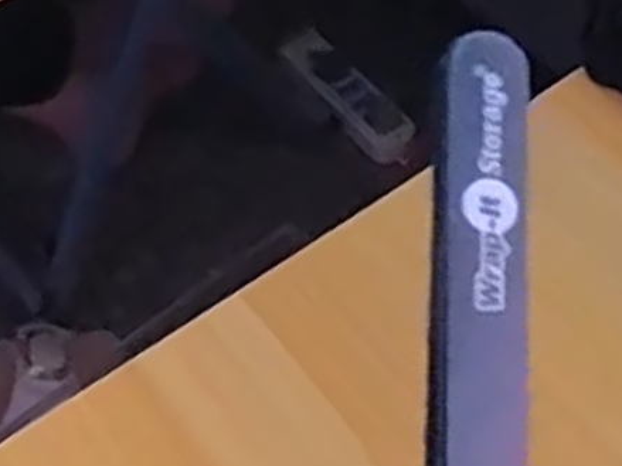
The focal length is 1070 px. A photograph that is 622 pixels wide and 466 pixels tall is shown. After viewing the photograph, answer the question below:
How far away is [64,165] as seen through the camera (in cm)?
107.2

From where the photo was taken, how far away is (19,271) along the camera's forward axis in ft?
3.495

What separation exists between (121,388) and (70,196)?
2.185ft

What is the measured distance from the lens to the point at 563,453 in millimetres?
412

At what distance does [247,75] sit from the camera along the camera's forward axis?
4.066 feet

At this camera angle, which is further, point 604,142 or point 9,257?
point 9,257

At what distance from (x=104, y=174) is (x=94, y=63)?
16.0 cm

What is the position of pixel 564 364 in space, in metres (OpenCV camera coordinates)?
(0.101, 0.052, 0.431)

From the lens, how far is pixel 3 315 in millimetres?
1059

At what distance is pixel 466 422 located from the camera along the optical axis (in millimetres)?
235

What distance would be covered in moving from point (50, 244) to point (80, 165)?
0.085 metres

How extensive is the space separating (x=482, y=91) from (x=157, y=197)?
3.349 ft

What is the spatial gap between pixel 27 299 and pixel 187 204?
26.7 centimetres

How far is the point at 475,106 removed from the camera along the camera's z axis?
0.254 metres

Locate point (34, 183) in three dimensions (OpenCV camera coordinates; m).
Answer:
(-0.278, -0.050, 1.068)

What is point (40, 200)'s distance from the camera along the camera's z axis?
3.507 feet

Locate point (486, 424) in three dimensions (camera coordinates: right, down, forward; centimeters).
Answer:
(3.8, 4.2, 23.7)

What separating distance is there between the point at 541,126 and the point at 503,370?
0.955ft

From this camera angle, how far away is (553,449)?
0.413 metres
